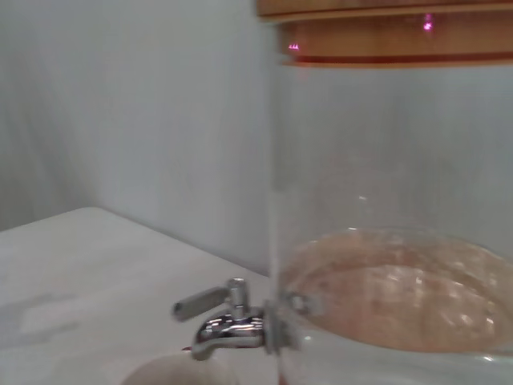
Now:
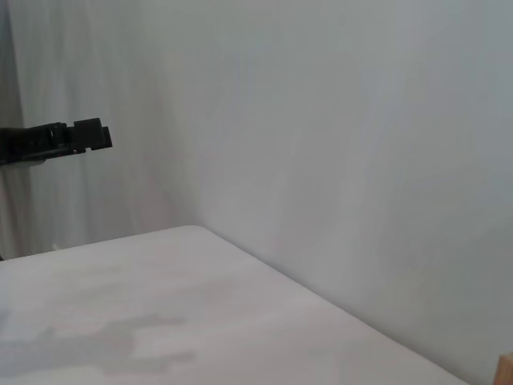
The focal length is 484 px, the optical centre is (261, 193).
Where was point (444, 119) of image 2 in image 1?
[256, 75]
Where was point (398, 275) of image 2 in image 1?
[251, 216]
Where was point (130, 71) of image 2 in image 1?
[6, 69]
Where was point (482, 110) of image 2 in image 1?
[279, 64]
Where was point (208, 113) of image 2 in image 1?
[80, 98]
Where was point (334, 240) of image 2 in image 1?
[201, 197]
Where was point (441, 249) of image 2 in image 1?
[275, 187]
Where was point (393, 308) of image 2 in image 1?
[253, 245]
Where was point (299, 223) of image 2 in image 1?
[173, 187]
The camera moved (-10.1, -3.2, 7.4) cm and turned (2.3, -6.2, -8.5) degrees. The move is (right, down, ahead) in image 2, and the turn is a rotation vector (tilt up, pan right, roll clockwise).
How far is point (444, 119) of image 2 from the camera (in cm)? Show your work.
Same point in image 1: (256, 75)
Lens distortion: small
With the camera's turn undone = (256, 75) rotated by (-2.3, 6.2, 8.5) degrees = (324, 99)
Shift in x = 324 - 444 = -120 px
Pixels from centre = 324 - 261 = 63 px
Depth = (focal length * move right - pixels from centre * move ahead) / shift = (484 * (-10.1) - 63 * 7.4) / (-120) = (-4888.4 - 466.2) / (-120) = -5354.6 / (-120) = 44.6 cm
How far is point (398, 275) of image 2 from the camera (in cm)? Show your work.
Same point in image 1: (251, 216)
Lens distortion: small
With the camera's turn undone = (251, 216) rotated by (-2.3, 6.2, 8.5) degrees = (299, 238)
Shift in x = 299 - 398 = -99 px
Pixels from centre = 299 - 261 = 38 px
Depth = (focal length * move right - pixels from centre * move ahead) / shift = (484 * (-10.1) - 38 * 7.4) / (-99) = (-4888.4 - 281.2) / (-99) = -5169.6 / (-99) = 52.2 cm
